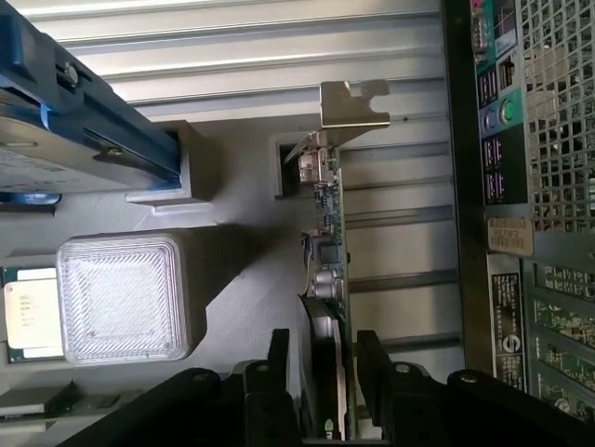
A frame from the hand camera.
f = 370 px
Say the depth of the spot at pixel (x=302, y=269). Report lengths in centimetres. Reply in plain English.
The spot at pixel (x=302, y=269) is at a depth of 21.5 centimetres.
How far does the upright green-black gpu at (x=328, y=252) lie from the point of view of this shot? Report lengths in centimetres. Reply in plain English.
The upright green-black gpu at (x=328, y=252) has a depth from the camera of 15.0 centimetres.
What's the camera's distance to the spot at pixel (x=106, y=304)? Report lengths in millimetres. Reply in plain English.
From the lens, the spot at pixel (x=106, y=304) is about 76 millimetres away.
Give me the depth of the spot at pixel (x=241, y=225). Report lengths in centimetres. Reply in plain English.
The depth of the spot at pixel (x=241, y=225) is 21.5 centimetres.
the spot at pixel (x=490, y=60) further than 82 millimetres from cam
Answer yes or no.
Yes
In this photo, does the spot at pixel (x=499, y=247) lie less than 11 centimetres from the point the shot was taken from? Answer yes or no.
No
